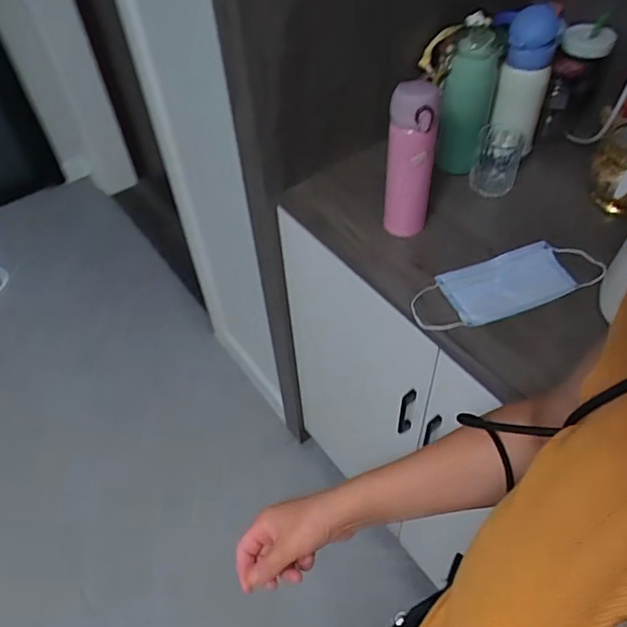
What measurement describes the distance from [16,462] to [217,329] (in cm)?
76.8

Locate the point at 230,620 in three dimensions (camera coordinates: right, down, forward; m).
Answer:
(-0.270, 1.000, 1.807)

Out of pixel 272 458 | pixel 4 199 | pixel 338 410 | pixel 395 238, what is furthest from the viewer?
pixel 4 199

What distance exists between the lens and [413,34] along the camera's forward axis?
92.3 cm

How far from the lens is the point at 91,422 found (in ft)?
5.949

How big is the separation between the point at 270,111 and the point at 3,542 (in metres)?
1.604

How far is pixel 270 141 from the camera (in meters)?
1.057

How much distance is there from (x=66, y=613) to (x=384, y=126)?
67.93 inches

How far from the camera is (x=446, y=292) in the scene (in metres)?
0.736

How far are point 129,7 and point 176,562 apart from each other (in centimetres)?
159.7

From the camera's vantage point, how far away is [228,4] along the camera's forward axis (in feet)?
2.310

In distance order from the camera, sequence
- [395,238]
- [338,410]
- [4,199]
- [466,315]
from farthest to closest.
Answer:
[4,199]
[338,410]
[395,238]
[466,315]

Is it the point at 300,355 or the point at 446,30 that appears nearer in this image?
the point at 446,30

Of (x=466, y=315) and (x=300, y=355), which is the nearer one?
(x=466, y=315)

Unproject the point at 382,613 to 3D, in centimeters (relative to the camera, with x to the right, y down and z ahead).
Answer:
(22.7, 98.8, 182.5)

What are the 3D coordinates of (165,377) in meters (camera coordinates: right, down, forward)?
(-0.487, 0.211, 1.820)

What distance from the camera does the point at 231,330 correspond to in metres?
1.734

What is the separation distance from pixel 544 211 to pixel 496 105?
0.582 ft

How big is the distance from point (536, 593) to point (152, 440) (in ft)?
5.523

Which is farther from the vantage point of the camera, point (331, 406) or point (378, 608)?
point (378, 608)

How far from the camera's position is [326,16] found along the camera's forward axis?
2.601 feet

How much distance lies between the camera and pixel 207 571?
5.972ft

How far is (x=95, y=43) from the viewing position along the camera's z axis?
1.720 m
